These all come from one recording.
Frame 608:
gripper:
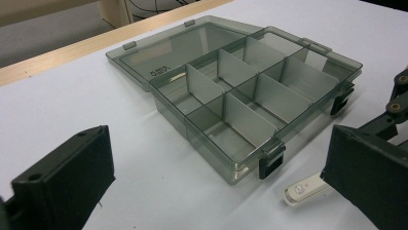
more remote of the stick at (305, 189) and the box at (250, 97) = the box
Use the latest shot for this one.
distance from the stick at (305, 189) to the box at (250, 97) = 11.3 cm
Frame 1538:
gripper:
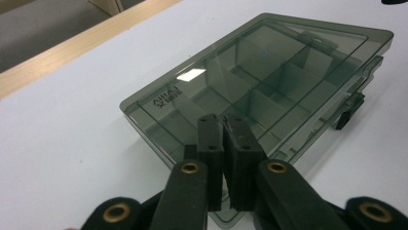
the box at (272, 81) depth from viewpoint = 22.2 cm
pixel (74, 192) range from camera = 21.0 cm
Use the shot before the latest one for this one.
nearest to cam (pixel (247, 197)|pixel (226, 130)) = pixel (247, 197)
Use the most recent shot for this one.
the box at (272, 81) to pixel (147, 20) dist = 25.5 cm
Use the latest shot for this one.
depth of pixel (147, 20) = 37.2 cm
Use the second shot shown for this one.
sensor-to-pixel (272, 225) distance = 6.2 cm
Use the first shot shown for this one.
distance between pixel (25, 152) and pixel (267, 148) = 23.5 cm
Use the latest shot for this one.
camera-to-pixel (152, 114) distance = 20.3 cm
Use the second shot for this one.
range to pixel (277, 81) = 22.8 cm
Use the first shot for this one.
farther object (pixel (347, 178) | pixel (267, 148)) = pixel (267, 148)
